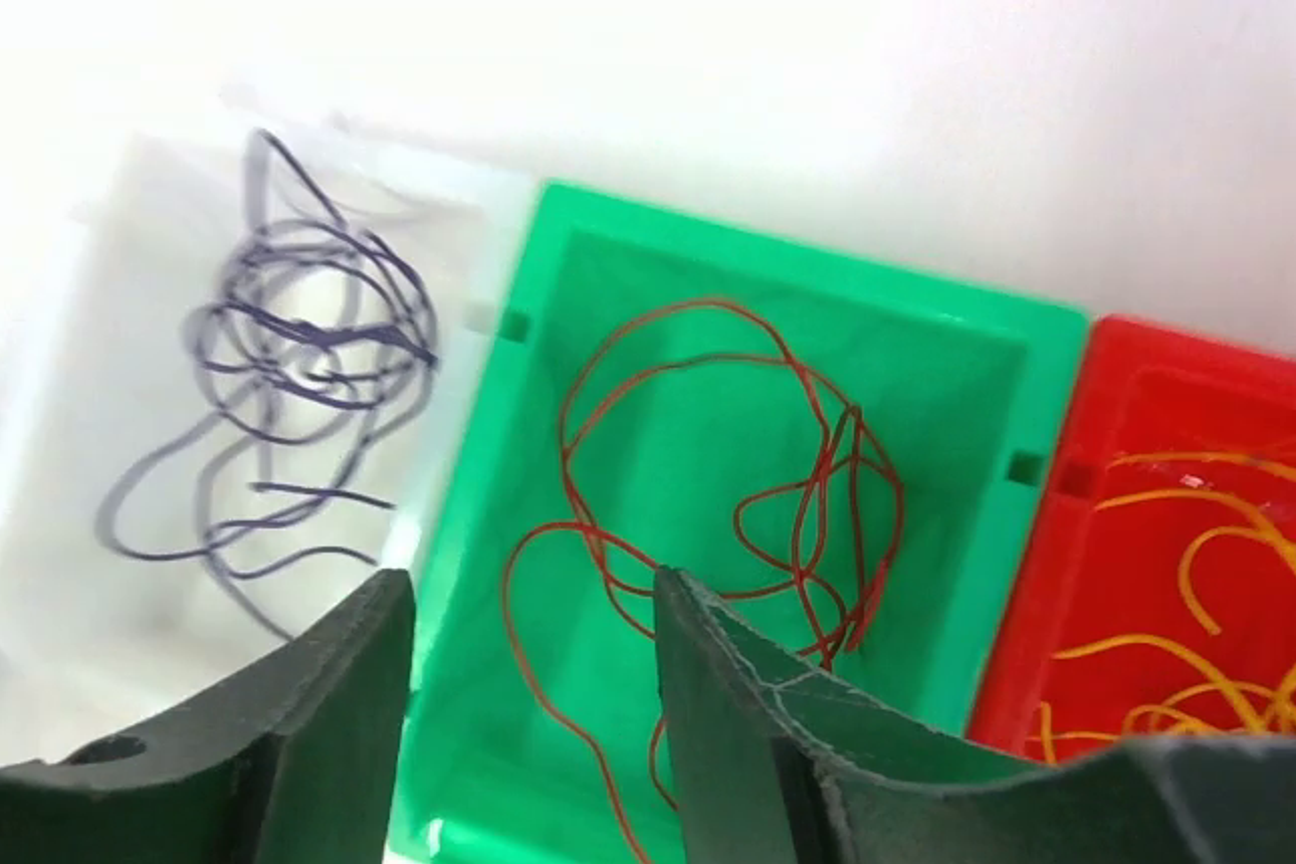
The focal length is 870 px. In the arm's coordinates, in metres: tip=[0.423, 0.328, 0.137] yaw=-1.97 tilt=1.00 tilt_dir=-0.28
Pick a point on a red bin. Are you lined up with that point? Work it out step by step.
Red bin: at (1178, 380)
Spot straight below the gripper: (604, 577)
Error right in the image ≈ 0.125 m
Error up in the image ≈ 0.041 m
Image right, in the arm's axes = (cos(yaw), sin(yaw)) = (cos(-1.97), sin(-1.97)) = (-0.389, -0.921)
Image up, in the arm's axes = (-sin(yaw), cos(yaw)) = (0.921, -0.389)
Move = error right × image right + error up × image up = 0.125 × (-0.389, -0.921) + 0.041 × (0.921, -0.389) = (-0.011, -0.131) m
New position = tip + move = (0.423, 0.328) + (-0.011, -0.131) = (0.412, 0.197) m
Distance to move = √((-0.011)² + (-0.131)²) = 0.131 m
Lined up (within 0.02 m)? 0.131 ≥ 0.02, so no
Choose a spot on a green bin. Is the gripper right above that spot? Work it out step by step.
Green bin: at (937, 402)
Spot straight below the gripper: (604, 577)
Error right in the image ≈ 0.088 m
Error up in the image ≈ 0.044 m
Image right, in the arm's axes = (cos(yaw), sin(yaw)) = (cos(-1.97), sin(-1.97)) = (-0.389, -0.921)
Image up, in the arm's axes = (-sin(yaw), cos(yaw)) = (0.921, -0.389)
Move = error right × image right + error up × image up = 0.088 × (-0.389, -0.921) + 0.044 × (0.921, -0.389) = (0.006, -0.098) m
New position = tip + move = (0.423, 0.328) + (0.006, -0.098) = (0.429, 0.230) m
Distance to move = √(0.006² + (-0.098)²) = 0.098 m
Lined up (within 0.02 m)? 0.098 ≥ 0.02, so no
